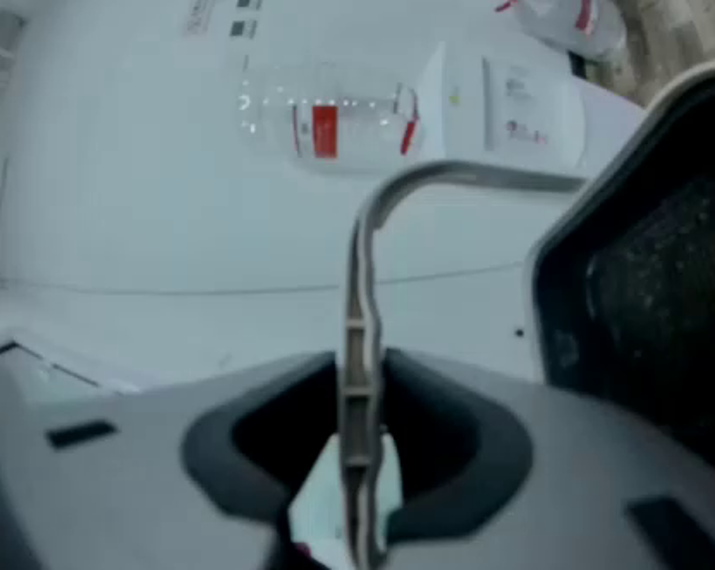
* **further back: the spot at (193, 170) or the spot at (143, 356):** the spot at (143, 356)
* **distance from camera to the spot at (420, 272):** 81.3 cm
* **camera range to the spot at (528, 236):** 79.8 cm
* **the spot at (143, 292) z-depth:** 79.7 cm
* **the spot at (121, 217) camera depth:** 72.3 cm
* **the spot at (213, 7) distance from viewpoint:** 53.2 cm
